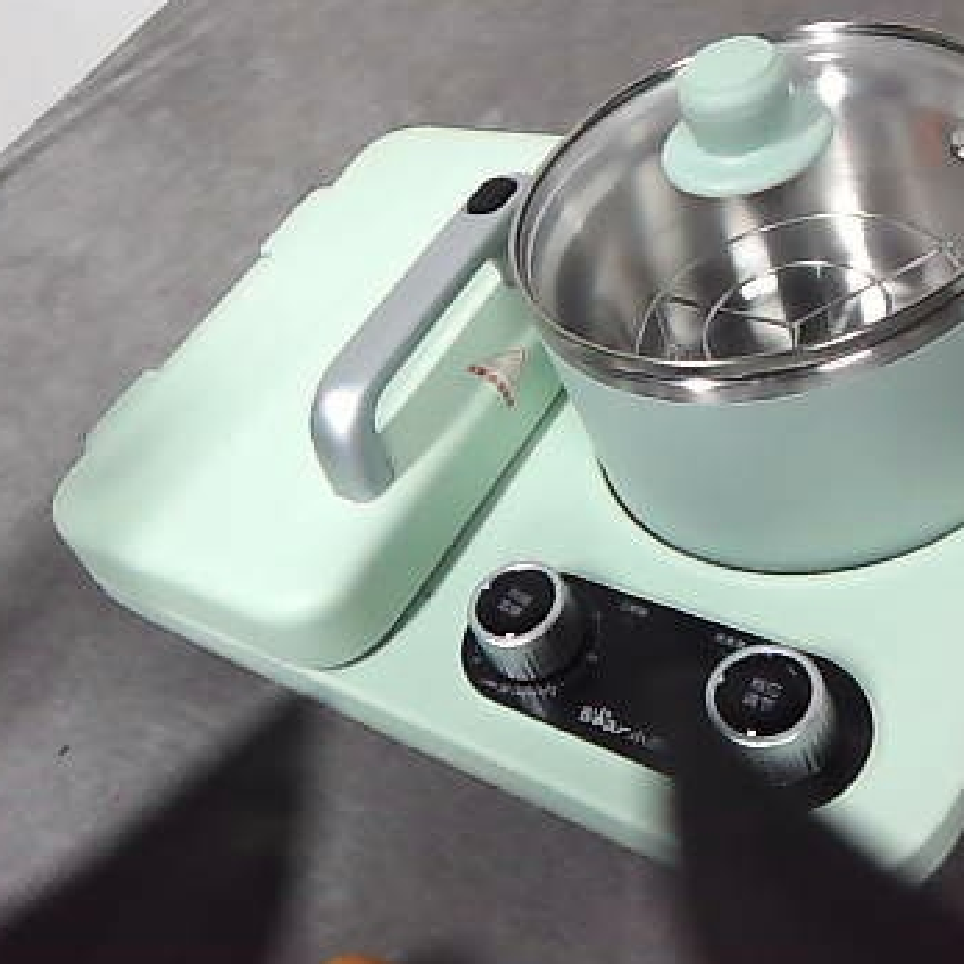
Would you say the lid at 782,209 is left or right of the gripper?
right
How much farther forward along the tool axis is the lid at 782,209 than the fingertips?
around 10.0 inches
